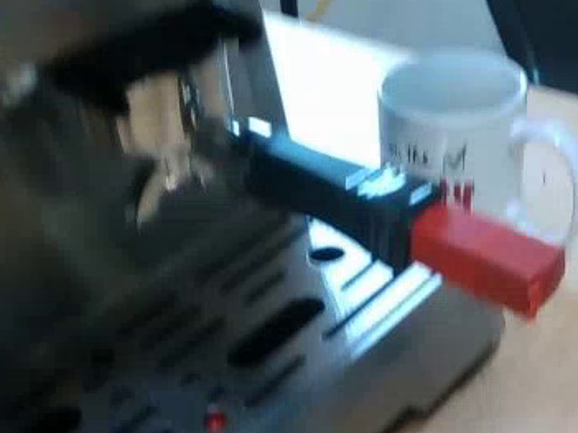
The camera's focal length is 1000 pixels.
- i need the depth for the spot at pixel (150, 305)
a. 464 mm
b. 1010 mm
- a.
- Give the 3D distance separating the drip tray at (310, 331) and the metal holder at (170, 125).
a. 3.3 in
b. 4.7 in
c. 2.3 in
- b.
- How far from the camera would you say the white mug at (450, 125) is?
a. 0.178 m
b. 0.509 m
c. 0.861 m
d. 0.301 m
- b.
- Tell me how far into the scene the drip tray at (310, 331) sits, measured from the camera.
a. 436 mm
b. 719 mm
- a.
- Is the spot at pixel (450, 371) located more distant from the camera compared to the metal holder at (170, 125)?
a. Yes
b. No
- a.
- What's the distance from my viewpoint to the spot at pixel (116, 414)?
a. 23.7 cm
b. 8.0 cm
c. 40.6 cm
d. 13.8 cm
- c.
